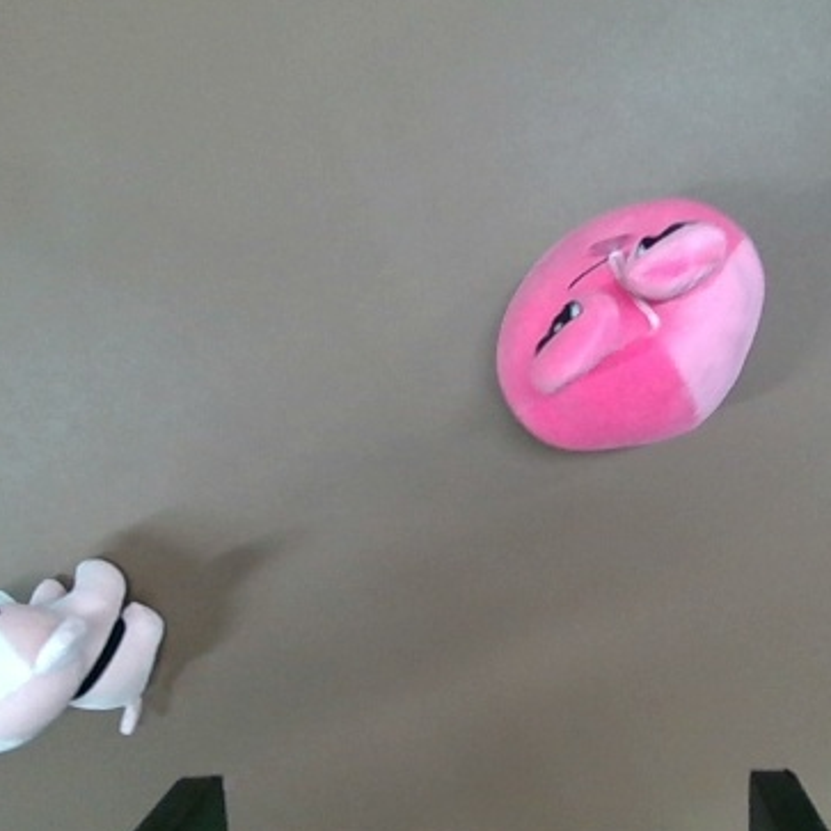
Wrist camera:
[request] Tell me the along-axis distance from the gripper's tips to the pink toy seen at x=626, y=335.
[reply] 36.0 cm
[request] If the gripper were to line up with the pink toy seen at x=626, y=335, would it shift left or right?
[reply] Right
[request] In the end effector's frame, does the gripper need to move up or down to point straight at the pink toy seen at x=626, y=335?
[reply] Up
